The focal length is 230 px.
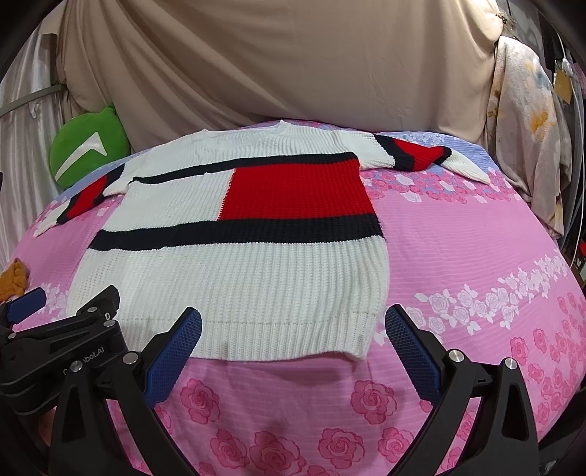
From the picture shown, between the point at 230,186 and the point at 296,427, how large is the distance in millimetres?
351

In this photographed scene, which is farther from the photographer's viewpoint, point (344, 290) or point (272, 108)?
point (272, 108)

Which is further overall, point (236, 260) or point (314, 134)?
point (314, 134)

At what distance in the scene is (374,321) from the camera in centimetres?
17.2

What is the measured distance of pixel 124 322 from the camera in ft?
0.59

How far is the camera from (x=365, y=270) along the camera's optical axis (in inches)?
8.25

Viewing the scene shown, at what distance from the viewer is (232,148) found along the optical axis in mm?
474

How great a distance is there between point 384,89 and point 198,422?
750 millimetres

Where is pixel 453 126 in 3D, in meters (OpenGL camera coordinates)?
(0.498, 0.376, -0.504)

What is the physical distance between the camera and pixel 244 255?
24.0 cm

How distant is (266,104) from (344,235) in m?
0.49

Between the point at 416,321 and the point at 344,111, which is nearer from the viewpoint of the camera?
the point at 416,321

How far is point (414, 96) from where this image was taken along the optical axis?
1.596 ft

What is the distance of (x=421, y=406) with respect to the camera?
0.13 m

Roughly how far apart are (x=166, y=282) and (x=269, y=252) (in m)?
0.12

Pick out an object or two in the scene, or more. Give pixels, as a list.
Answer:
- flowered cloth [527,135]

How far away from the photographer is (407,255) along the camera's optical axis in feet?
0.82

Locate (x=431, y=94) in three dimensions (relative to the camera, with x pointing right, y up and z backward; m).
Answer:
(0.406, 0.451, -0.468)
